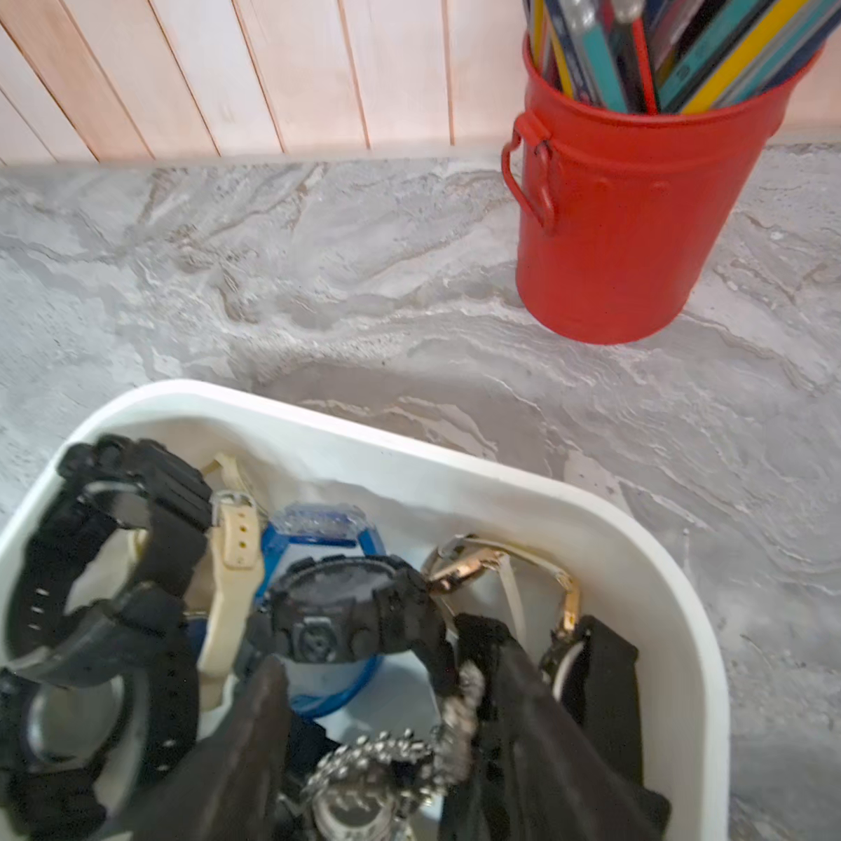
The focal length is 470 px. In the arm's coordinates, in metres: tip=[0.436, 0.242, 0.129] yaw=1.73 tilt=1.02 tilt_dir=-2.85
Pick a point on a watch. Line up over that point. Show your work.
Watch: at (128, 486)
Where the gripper would land: (438, 694)
Offset right in the picture ≈ -0.105 m
Offset up in the picture ≈ 0.059 m
Picture right, in the arm's axes = (cos(yaw), sin(yaw)) = (cos(1.73), sin(1.73)) = (-0.159, 0.987)
Picture up, in the arm's axes = (-sin(yaw), cos(yaw)) = (-0.987, -0.159)
Move = offset right · picture right + offset up · picture up = -0.105 · (-0.159, 0.987) + 0.059 · (-0.987, -0.159) = (-0.042, -0.113) m
Target = tip + move = (0.436, 0.242) + (-0.042, -0.113) = (0.394, 0.129) m
Distance to move = √((-0.042)² + (-0.113)²) = 0.121 m
Lined up before the move (within 0.02 m)? 0.121 ≥ 0.02, so no
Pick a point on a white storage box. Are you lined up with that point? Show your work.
White storage box: at (427, 492)
Where the gripper would land: (438, 694)
Offset right in the picture ≈ -0.003 m
Offset up in the picture ≈ 0.064 m
Picture right, in the arm's axes = (cos(yaw), sin(yaw)) = (cos(1.73), sin(1.73)) = (-0.159, 0.987)
Picture up, in the arm's axes = (-sin(yaw), cos(yaw)) = (-0.987, -0.159)
Move = offset right · picture right + offset up · picture up = -0.003 · (-0.159, 0.987) + 0.064 · (-0.987, -0.159) = (-0.063, -0.013) m
Target = tip + move = (0.436, 0.242) + (-0.063, -0.013) = (0.373, 0.229) m
Distance to move = √((-0.063)² + (-0.013)²) = 0.064 m
Lined up (within 0.02 m)? 0.064 ≥ 0.02, so no
